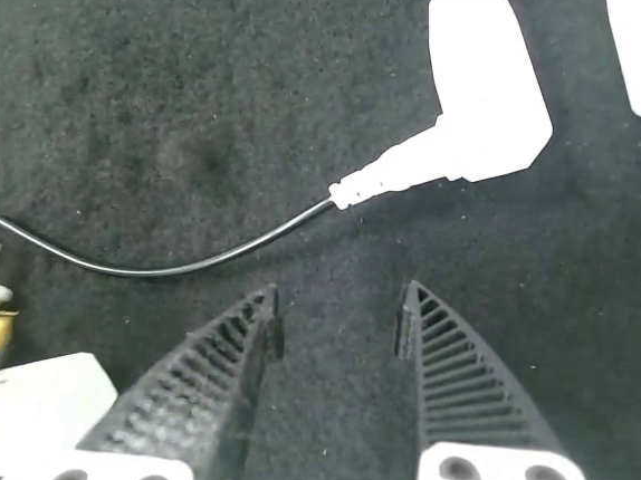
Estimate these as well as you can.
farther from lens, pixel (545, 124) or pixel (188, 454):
pixel (545, 124)
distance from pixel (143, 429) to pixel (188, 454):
1.0 cm
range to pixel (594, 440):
14.0 cm
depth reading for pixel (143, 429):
8.4 cm
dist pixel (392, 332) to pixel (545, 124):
7.1 cm
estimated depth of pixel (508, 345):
14.7 cm
